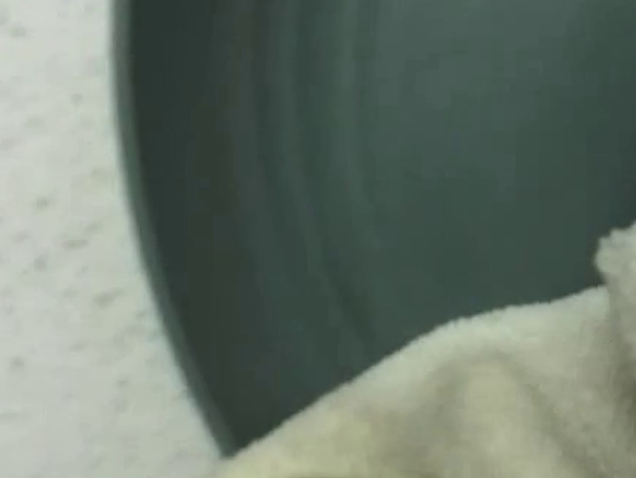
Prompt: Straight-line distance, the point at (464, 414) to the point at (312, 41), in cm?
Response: Approximately 6.9cm

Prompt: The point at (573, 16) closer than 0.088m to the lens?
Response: No

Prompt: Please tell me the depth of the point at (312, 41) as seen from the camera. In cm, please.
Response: Approximately 19.1cm

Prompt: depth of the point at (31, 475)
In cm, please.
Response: Approximately 20.5cm

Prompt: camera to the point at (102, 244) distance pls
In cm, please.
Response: Approximately 19.8cm

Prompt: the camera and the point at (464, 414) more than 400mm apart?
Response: No

